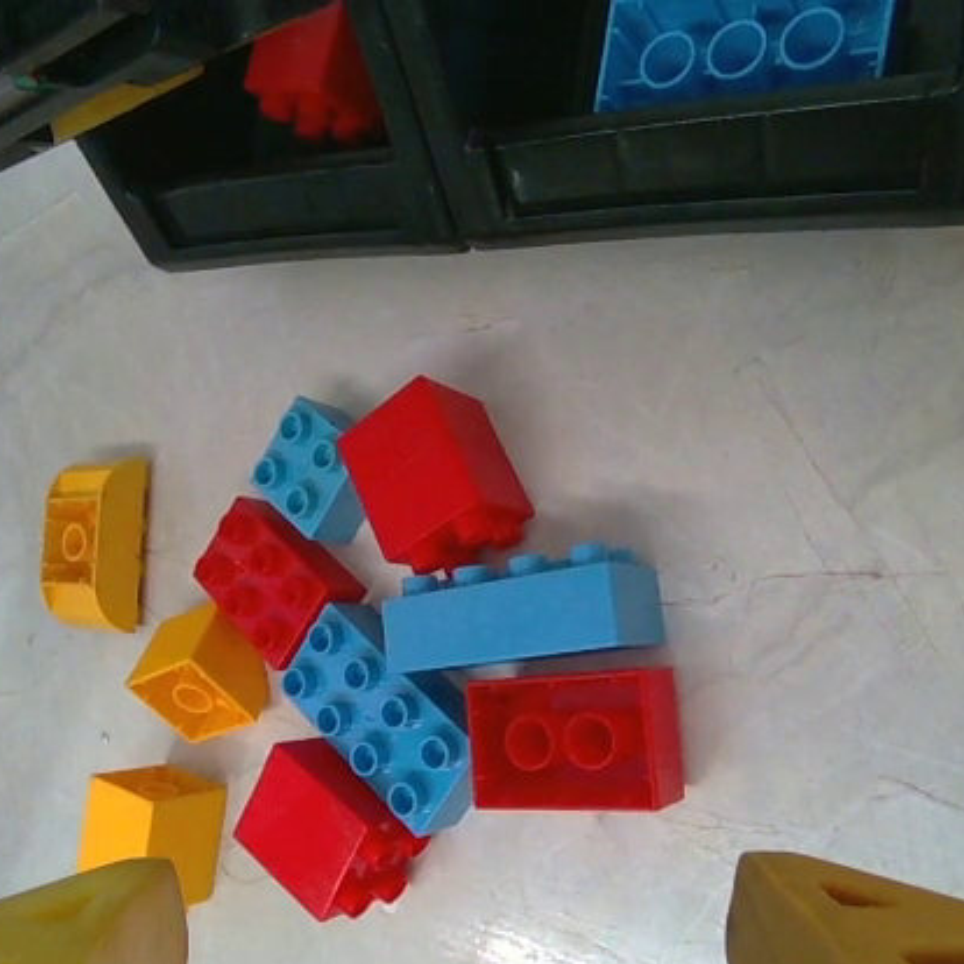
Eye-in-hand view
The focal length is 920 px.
1. Facing the lens head-on, would the yellow brick near 147,813 be off to your right or left?
right
2. If the photo is cropped starting at the lower edge, would the yellow lego near 94,506 be removed before the yellow brick near 147,813?
no
3. Suppose the image is mirrored across its horizontal midline. Is the yellow lego near 94,506 then left or right of centre?
left
